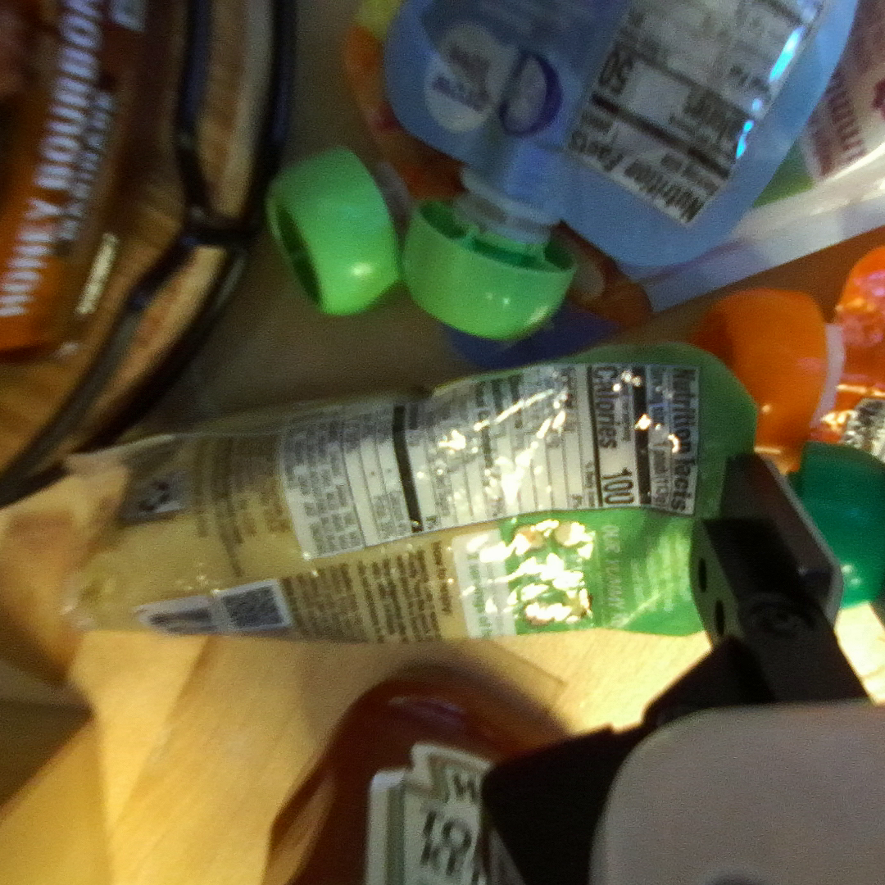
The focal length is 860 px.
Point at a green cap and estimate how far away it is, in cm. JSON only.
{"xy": [331, 222], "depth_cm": 15.7}
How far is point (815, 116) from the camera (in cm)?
15.5
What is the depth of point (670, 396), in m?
0.161
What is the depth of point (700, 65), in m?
0.132
